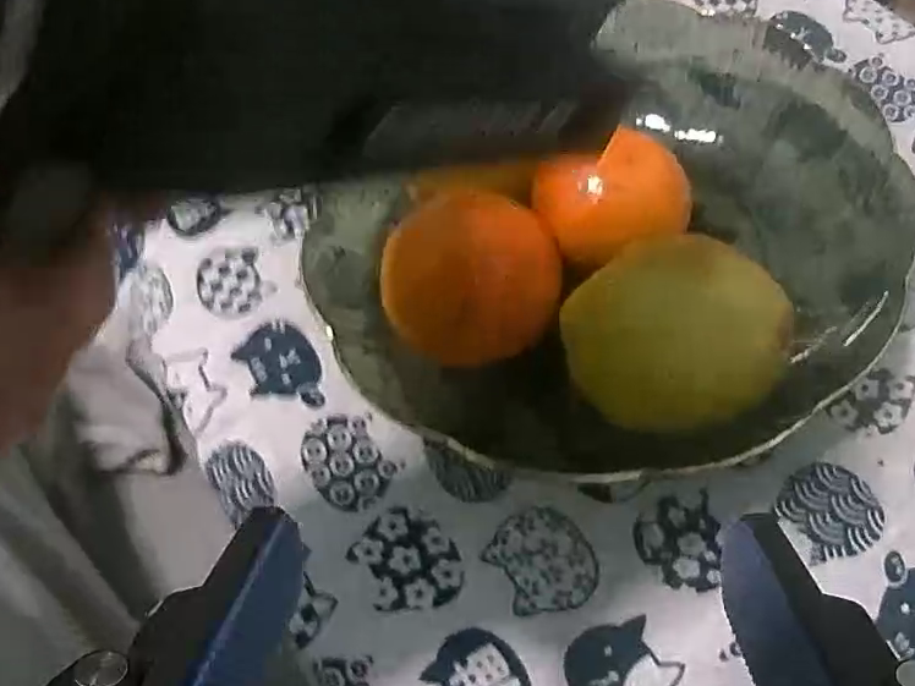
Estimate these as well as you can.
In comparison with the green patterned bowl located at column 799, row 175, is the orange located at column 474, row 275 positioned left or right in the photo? left
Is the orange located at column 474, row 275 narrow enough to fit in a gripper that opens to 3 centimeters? No
